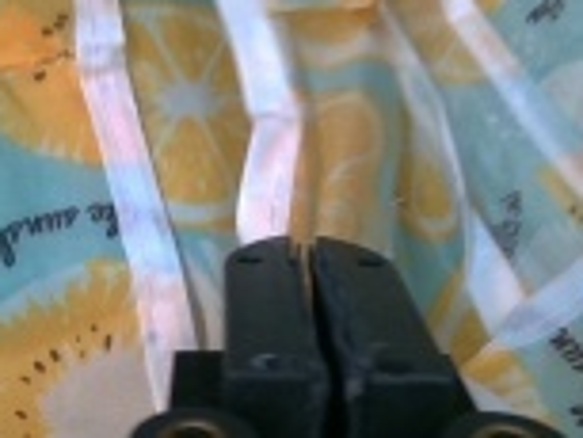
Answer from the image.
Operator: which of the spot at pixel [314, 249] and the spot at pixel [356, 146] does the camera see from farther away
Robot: spot at pixel [356, 146]
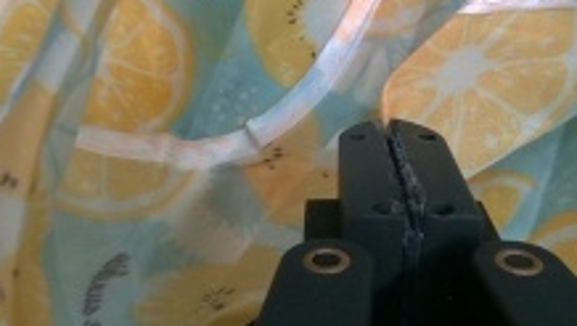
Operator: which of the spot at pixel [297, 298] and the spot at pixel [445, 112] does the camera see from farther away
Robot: spot at pixel [445, 112]
